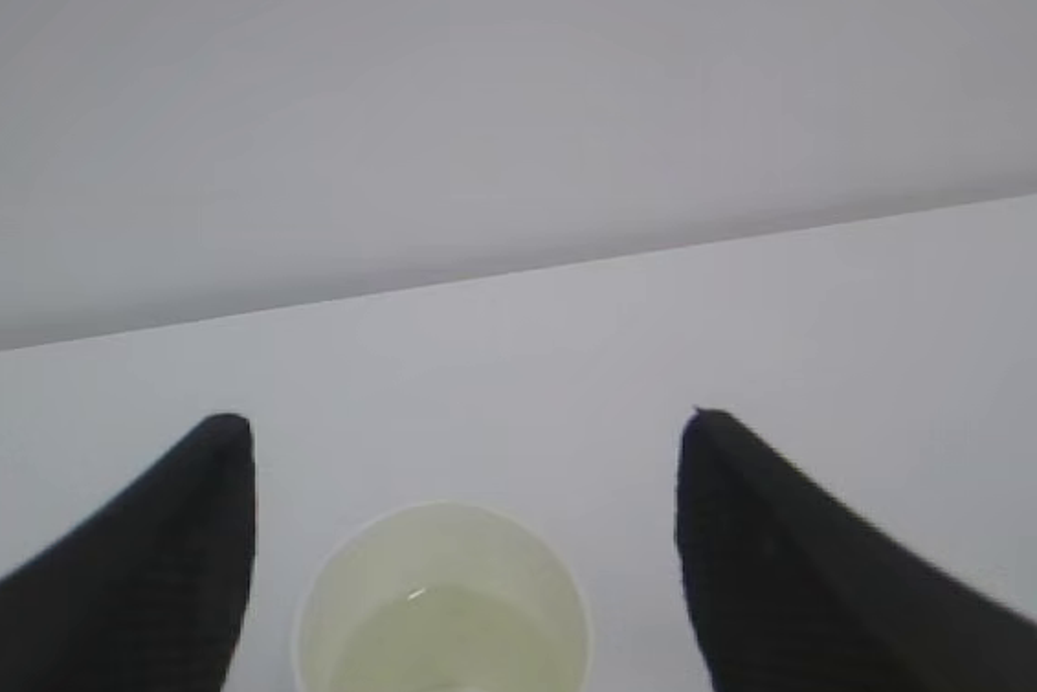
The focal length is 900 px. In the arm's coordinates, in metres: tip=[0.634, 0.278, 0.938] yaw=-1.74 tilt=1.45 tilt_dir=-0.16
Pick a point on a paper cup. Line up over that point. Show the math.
Paper cup: pixel (441, 610)
Spot straight below the gripper: below the image
Gap right in the image ≈ -0.007 m
Gap up in the image ≈ 0.083 m
Image right, in the arm's axes = (cos(yaw), sin(yaw)) = (cos(-1.74), sin(-1.74)) = (-0.168, -0.986)
Image up, in the arm's axes = (-sin(yaw), cos(yaw)) = (0.986, -0.168)
Move = gap right × image right + gap up × image up = -0.007 × (-0.168, -0.986) + 0.083 × (0.986, -0.168) = (0.083, -0.007) m
New position = tip + move = (0.634, 0.278) + (0.083, -0.007) = (0.717, 0.271) m
Distance to move = √(0.083² + (-0.007)²) = 0.083 m
Lined up already (within 0.02 m)? 0.083 ≥ 0.02, so no
